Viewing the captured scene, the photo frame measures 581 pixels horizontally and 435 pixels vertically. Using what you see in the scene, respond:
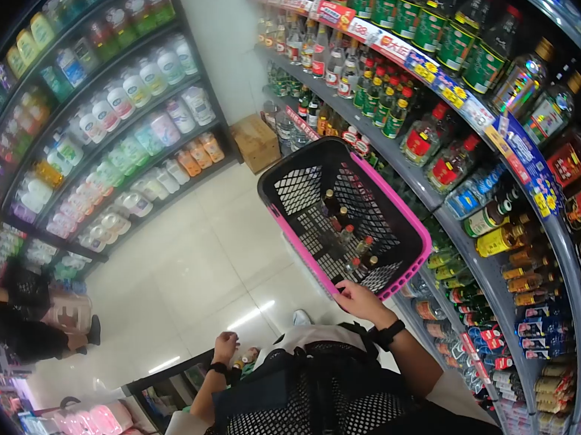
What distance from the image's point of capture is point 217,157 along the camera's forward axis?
1.428 m

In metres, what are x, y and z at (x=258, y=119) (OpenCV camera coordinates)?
(-0.219, -0.653, 1.425)

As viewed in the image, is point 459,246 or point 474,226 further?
point 459,246

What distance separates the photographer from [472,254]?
55.4cm

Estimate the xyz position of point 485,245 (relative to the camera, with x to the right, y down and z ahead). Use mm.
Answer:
(584, 79, 503)

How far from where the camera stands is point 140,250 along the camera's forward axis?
4.489 feet

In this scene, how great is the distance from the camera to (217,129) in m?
1.263

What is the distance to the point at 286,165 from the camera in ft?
2.604

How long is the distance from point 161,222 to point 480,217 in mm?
1716

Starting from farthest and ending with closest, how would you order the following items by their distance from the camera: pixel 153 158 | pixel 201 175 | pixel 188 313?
1. pixel 201 175
2. pixel 188 313
3. pixel 153 158

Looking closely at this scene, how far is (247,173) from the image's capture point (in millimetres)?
1590

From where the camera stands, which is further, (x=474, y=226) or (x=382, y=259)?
(x=382, y=259)

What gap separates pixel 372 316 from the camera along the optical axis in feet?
1.396

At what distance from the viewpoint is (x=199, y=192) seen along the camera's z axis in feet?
4.862

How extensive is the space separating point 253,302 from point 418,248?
99.6cm

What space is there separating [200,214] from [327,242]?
0.829m

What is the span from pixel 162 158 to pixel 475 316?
1.792 meters

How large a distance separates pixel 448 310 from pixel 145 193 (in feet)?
6.032

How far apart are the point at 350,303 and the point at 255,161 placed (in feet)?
3.750

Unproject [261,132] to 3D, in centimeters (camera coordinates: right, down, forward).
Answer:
(-18.9, -53.9, 138.3)

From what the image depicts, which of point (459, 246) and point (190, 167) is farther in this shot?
point (190, 167)

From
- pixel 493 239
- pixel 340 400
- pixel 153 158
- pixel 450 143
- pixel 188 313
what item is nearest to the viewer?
pixel 340 400

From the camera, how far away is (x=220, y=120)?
118.5cm
